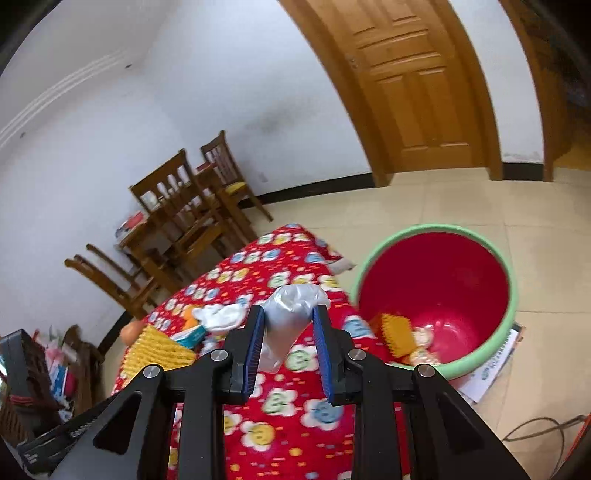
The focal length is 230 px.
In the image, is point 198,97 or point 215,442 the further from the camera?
point 198,97

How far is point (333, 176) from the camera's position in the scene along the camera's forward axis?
70.43 inches

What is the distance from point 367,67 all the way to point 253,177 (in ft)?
5.202

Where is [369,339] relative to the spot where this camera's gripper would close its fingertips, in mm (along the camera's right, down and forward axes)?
(82, 55, 89)

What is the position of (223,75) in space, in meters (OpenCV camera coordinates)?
(-0.589, -1.561, 1.504)

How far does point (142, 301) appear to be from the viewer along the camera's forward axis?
1.226 meters

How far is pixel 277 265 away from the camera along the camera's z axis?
41.1 cm

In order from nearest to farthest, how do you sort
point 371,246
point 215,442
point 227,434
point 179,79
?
1. point 215,442
2. point 227,434
3. point 371,246
4. point 179,79

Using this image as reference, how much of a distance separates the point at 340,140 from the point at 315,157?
0.951 ft

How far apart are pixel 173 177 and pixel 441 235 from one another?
4.263 feet

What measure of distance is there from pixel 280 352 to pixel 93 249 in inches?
81.80

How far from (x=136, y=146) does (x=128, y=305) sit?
1.949 m

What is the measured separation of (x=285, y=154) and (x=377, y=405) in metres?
2.032

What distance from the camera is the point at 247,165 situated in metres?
2.201

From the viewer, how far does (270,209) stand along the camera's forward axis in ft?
7.545

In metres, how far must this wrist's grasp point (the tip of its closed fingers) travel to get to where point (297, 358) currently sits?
0.138

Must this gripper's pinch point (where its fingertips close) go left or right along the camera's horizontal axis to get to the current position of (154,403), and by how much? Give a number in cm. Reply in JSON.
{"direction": "left", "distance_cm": 4.3}

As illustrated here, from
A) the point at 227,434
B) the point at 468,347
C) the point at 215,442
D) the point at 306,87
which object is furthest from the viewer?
the point at 306,87

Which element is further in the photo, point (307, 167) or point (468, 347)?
point (307, 167)

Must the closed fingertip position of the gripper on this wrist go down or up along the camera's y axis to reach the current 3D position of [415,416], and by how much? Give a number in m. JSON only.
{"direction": "down", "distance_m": 0.017}

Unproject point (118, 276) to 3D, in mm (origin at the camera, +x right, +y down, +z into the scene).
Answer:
(-1747, 234, 1826)

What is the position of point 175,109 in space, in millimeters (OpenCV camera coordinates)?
(-1374, -1711, 2075)

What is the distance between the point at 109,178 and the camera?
1.821m

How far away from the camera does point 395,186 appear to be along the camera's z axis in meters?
1.491

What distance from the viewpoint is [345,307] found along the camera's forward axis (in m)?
0.266

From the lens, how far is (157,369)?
2.49 inches

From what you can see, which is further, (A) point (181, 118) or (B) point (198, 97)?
(A) point (181, 118)
